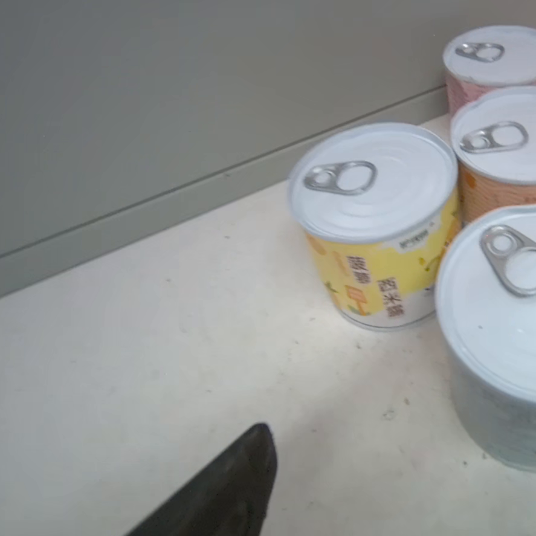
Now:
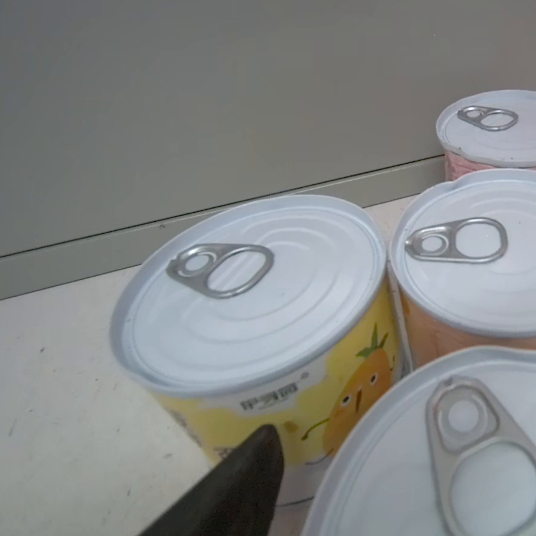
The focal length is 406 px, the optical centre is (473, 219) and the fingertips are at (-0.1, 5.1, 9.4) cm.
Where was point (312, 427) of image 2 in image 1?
[431, 262]
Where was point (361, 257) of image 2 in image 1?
[434, 158]
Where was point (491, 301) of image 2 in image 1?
[527, 168]
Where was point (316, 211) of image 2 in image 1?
[387, 134]
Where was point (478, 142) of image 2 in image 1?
[481, 71]
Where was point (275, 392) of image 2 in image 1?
[416, 236]
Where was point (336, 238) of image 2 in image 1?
[410, 149]
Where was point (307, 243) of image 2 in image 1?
[393, 155]
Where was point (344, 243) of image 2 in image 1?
[417, 152]
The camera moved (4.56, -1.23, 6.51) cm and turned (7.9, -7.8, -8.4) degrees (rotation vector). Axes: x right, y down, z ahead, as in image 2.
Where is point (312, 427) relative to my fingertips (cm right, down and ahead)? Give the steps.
Match in image 1: (431, 262)
Lens distortion: small
Corrected for the turn = (431, 262) rotated by (-7.9, 7.8, 8.4) degrees = (476, 317)
Disparity in x = 476 - 312 = 164 px
Pixels from centre = 476 - 473 = 3 px
Depth = (focal length * move right - pixels from centre * move ahead) / disparity = (406 * 4.56 - 3 * 6.51) / 164 = (1851.36 - 19.53) / 164 = 1831.83 / 164 = 11.2 cm
Right of the camera: about -4.4 cm
Down from the camera: about 5.4 cm
From the fingertips = (right, down, depth) - fingertips = (-4.4, 5.4, 11.2) - (-0.1, 5.1, 9.4) = (-4.3, 0.3, 1.8) cm
Between the fingers? no
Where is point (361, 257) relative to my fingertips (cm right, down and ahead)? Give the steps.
Match in image 1: (434, 158)
Lens distortion: small
Corrected for the turn = (434, 158) rotated by (-7.9, 7.8, 8.4) degrees = (495, 213)
Disparity in x = 495 - 361 = 134 px
Pixels from centre = 495 - 473 = 22 px
Depth = (focal length * move right - pixels from centre * move ahead) / disparity = (406 * 4.56 - 22 * 6.51) / 134 = (1851.36 - 143.22) / 134 = 1708.14 / 134 = 12.7 cm
Right of the camera = (x - centre x) * depth / focal length = (361 - 473) * 12.7 / 406 = -3.5 cm
Down from the camera = (y - centre y) * depth / focal length = (257 - 219) * 12.7 / 406 = 1.2 cm
From the fingertips = (right, down, depth) - fingertips = (-3.5, 1.2, 12.7) - (-0.1, 5.1, 9.4) = (-3.4, -3.9, 3.3) cm
Between the fingers? no
